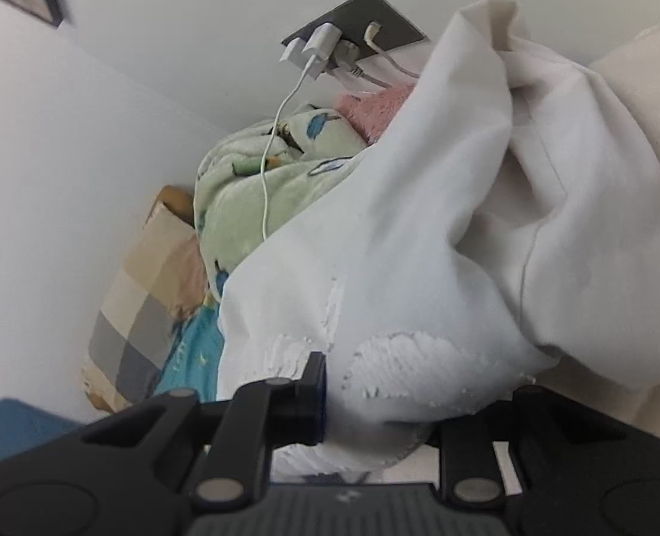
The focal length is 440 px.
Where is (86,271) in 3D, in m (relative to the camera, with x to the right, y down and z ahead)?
(-0.829, 0.013, 1.333)

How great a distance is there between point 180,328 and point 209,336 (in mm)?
199

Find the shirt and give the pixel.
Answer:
[402, 260]

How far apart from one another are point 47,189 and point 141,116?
0.398 meters

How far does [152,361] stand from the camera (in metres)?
1.187

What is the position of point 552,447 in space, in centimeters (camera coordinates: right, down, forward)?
(3.7, 3.0, 6.2)

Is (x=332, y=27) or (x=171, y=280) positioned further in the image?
(x=171, y=280)

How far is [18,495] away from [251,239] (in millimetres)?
490

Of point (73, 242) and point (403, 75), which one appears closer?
point (403, 75)

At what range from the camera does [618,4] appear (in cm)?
28.0

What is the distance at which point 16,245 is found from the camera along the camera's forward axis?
121.0 centimetres

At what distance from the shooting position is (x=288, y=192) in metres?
0.479

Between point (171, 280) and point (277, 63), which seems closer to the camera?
point (277, 63)

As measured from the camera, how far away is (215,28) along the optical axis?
713mm

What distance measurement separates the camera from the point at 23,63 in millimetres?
1070

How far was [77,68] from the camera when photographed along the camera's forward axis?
115.0cm

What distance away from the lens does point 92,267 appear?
133.9 centimetres

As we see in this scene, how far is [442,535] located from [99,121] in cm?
149.3
